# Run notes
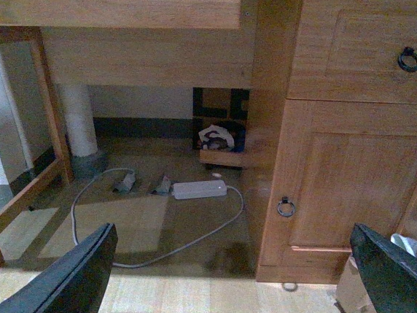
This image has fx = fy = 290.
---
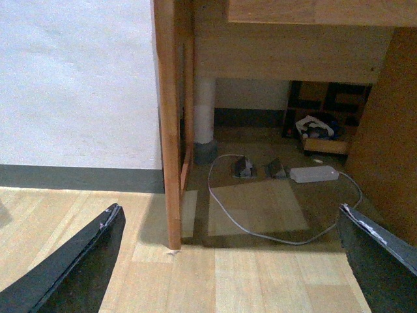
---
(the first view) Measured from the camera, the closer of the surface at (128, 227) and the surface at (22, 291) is the surface at (22, 291).
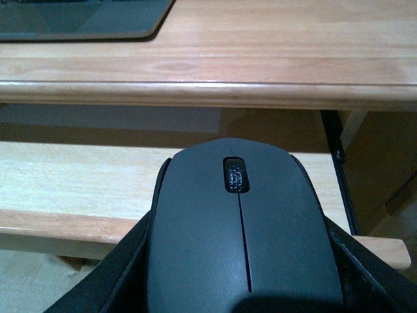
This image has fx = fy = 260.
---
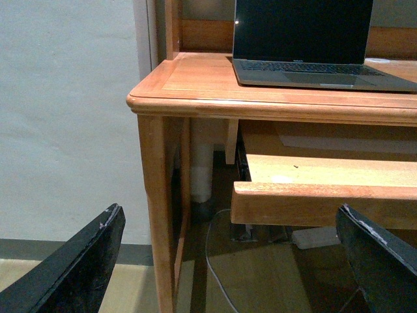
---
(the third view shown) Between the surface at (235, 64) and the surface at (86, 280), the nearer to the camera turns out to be the surface at (86, 280).
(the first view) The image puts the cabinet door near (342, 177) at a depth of 620 mm.
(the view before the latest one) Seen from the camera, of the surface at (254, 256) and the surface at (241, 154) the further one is the surface at (241, 154).
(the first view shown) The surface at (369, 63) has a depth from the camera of 522 mm.
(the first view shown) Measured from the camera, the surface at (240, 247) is 878 mm away.
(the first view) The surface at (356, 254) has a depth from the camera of 98 mm.
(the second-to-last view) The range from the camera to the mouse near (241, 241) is 74 mm.
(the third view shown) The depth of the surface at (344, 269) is 76 mm.
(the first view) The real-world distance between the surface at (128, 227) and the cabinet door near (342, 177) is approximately 657 mm.
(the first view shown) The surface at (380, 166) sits 604 mm from the camera.
